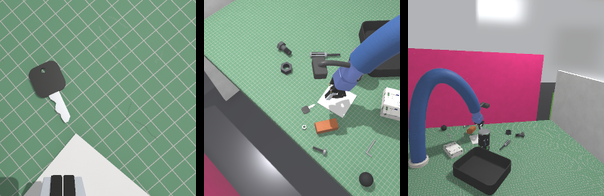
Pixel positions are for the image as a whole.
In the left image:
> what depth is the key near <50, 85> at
0.191 m
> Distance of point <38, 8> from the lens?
0.199 m
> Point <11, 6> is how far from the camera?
0.197 m
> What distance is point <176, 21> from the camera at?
0.208 m
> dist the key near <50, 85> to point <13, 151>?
0.059 m
